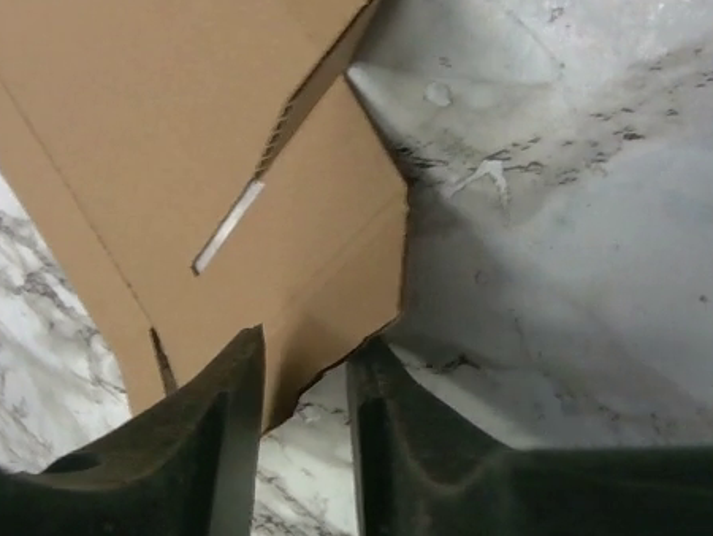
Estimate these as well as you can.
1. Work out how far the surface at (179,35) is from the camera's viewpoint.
~0.172m
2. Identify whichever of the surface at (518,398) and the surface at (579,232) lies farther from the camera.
The surface at (518,398)
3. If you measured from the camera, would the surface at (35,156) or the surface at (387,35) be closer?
The surface at (387,35)
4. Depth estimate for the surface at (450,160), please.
~0.130m
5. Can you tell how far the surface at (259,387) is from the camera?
~0.133m
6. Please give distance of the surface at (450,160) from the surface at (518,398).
~0.054m
